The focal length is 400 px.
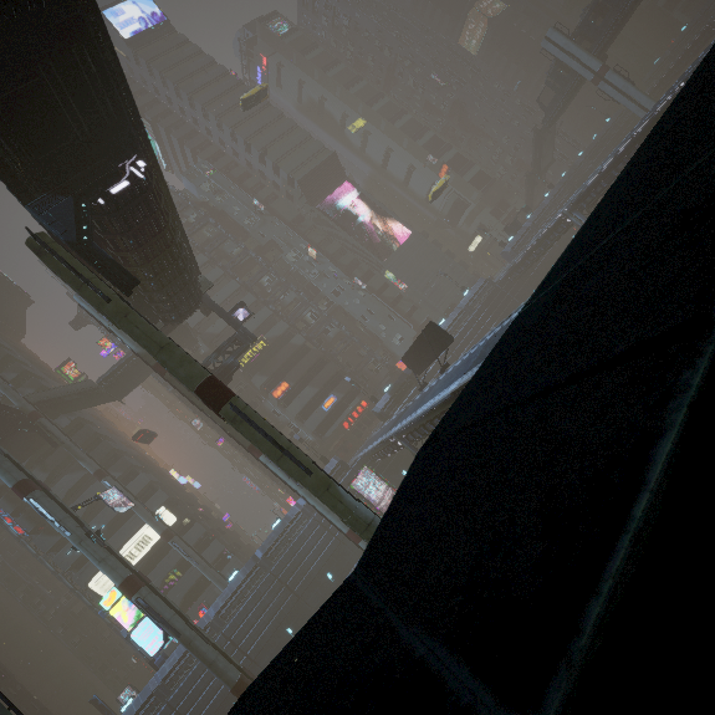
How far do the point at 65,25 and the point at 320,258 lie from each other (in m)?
51.1

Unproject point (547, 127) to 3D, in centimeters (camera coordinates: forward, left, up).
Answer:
(5953, -2844, 3427)

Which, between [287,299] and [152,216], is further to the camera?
[287,299]

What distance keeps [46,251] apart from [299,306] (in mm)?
44106

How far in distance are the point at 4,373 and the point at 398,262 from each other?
2140 inches

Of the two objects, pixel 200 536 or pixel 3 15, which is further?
pixel 200 536

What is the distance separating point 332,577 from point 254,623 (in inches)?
302

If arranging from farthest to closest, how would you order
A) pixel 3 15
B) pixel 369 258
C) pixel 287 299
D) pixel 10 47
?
1. pixel 369 258
2. pixel 287 299
3. pixel 10 47
4. pixel 3 15

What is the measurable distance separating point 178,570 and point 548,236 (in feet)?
187

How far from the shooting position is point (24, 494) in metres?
24.7

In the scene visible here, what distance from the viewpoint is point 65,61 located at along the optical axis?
1351 centimetres

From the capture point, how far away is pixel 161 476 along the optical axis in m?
55.1

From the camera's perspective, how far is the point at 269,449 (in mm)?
13015

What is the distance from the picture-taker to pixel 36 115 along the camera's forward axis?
13847 millimetres

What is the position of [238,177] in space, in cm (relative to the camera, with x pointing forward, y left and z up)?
(6849, 2002, 3033)

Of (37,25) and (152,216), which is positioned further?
(152,216)

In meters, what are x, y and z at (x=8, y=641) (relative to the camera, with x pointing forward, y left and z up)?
(76.37, 66.59, -54.15)

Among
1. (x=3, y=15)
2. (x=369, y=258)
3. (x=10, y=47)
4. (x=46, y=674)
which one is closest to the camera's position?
(x=3, y=15)

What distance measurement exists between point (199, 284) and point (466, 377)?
826 inches

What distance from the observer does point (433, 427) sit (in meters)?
22.8

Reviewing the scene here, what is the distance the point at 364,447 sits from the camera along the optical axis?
43.5 metres

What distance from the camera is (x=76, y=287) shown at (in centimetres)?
1397

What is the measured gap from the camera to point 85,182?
16.0 m
